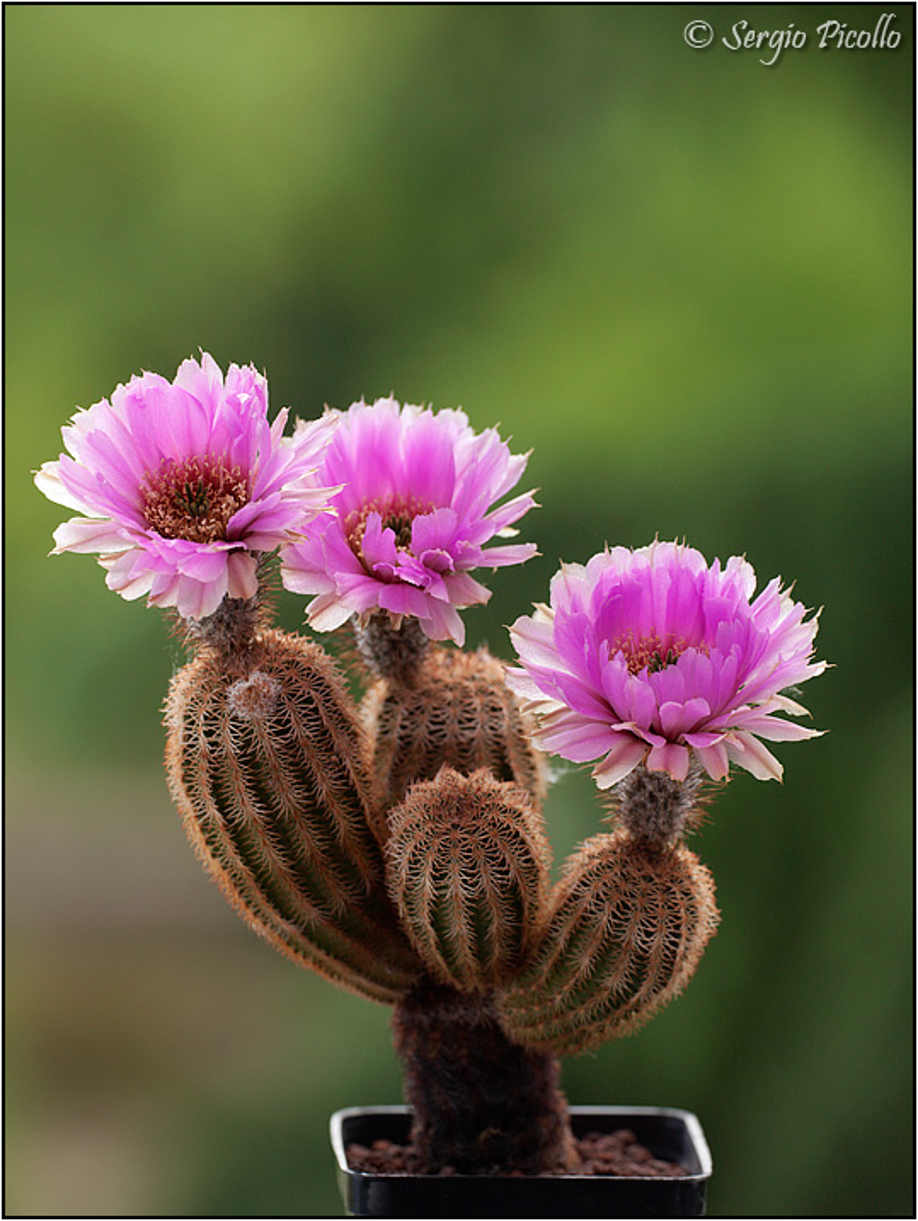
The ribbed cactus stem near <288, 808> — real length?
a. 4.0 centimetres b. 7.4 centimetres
b

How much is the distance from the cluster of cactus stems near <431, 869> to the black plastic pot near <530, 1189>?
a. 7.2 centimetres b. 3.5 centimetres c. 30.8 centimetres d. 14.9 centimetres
a

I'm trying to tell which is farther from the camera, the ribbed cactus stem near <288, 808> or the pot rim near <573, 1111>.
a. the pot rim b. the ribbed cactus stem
a

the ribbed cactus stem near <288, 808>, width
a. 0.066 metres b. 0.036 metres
b

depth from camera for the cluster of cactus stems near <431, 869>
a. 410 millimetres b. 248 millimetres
a

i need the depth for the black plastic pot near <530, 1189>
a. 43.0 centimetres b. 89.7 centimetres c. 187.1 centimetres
a

